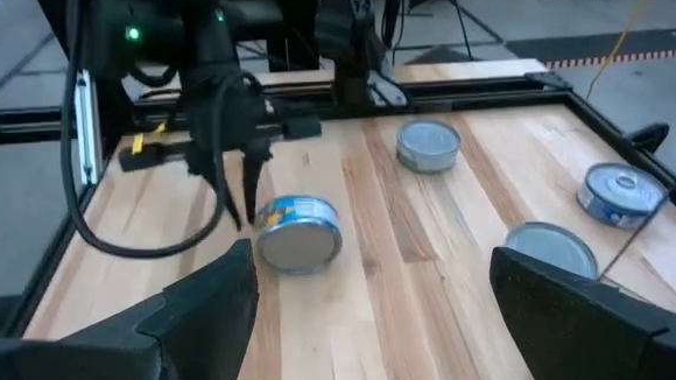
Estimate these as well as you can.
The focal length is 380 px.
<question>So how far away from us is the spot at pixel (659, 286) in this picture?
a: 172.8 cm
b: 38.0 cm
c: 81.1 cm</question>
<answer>b</answer>
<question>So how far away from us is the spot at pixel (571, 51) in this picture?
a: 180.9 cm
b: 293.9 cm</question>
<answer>b</answer>
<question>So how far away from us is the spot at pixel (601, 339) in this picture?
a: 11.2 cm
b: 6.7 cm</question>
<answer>b</answer>
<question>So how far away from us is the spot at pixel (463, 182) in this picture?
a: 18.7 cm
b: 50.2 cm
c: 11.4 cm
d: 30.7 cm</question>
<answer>b</answer>
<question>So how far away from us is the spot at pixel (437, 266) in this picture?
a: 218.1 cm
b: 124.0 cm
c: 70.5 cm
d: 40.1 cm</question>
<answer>d</answer>
